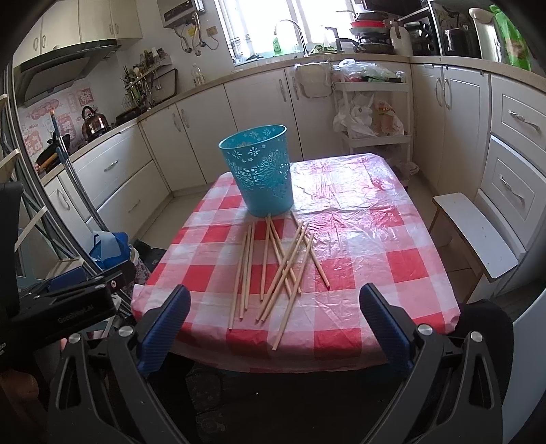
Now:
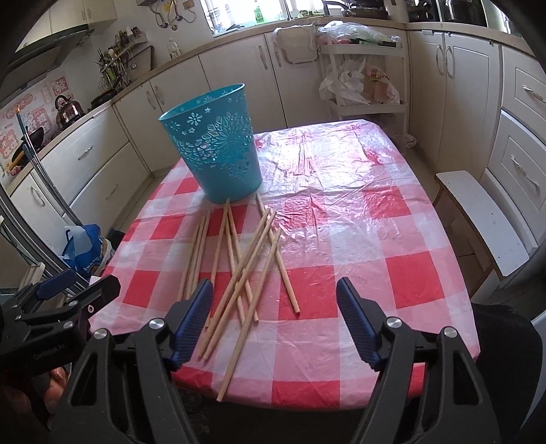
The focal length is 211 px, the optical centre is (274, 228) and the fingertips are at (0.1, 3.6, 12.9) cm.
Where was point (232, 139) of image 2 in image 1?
[278, 168]
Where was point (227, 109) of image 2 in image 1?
[276, 147]
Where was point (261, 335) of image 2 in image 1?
[304, 302]
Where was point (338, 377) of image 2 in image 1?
[359, 325]
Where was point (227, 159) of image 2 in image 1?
[273, 183]
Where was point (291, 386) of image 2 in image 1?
[327, 333]
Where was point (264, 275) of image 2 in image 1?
[303, 265]
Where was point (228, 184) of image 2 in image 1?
[270, 202]
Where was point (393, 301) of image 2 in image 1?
[391, 278]
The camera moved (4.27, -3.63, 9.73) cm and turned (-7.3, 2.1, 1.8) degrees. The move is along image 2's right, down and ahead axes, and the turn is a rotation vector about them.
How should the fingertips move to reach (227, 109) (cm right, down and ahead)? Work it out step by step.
Same point in image 1: (276, 147)
Lens distortion: too large to triangulate
Depth ≈ 21.6 cm
Right of the camera ≈ -5.6 cm
Down from the camera ≈ -14.1 cm
Offset = (right, down, depth) - fingertips = (-5.6, -14.1, 21.6) - (0.1, 3.6, 12.9) = (-5.7, -17.7, 8.7) cm
If I closed now, would that point be between the fingertips? no
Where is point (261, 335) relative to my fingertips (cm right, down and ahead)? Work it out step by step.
Same point in image 1: (304, 302)
Lens distortion: too large to triangulate
Depth ≈ 17.3 cm
Right of the camera ≈ -1.1 cm
Down from the camera ≈ 9.6 cm
Offset = (right, down, depth) - fingertips = (-1.1, 9.6, 17.3) - (0.1, 3.6, 12.9) = (-1.2, 6.0, 4.4) cm
If I closed now, would that point be between the fingertips? no
